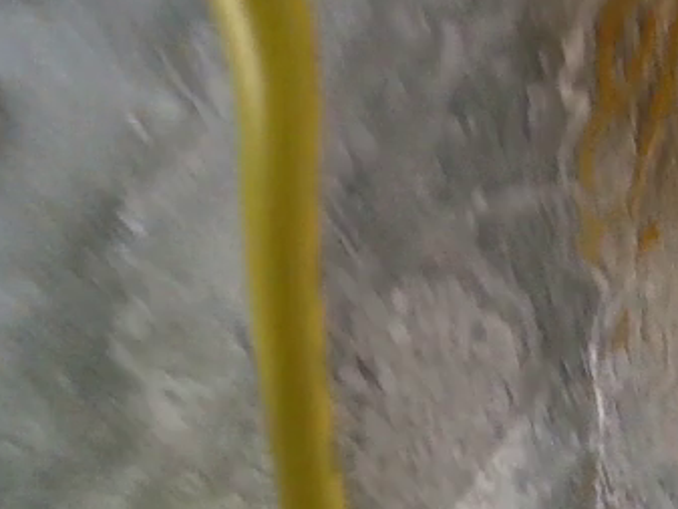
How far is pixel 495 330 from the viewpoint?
9.2 centimetres

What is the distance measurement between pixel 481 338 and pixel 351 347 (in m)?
0.017

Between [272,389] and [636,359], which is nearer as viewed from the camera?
[272,389]

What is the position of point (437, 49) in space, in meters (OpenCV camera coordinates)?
(0.010, -0.020, 0.079)

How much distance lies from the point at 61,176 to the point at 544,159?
5.2 cm

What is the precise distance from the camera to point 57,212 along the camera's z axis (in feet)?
0.220

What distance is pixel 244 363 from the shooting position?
0.079 meters

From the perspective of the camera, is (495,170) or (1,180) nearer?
(1,180)

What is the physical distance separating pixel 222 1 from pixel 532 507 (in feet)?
0.247

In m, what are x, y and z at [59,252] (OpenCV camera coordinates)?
(-0.024, 0.000, 0.068)

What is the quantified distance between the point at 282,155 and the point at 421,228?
0.061ft

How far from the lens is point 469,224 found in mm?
87

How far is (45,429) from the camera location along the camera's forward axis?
0.234ft

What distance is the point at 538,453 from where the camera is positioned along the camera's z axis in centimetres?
10.1

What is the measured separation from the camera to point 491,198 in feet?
0.286

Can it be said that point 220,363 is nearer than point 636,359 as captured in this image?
Yes

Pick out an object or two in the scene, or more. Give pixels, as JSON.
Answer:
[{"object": "yellow cable", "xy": [278, 204]}]

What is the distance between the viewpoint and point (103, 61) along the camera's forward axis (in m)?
0.066
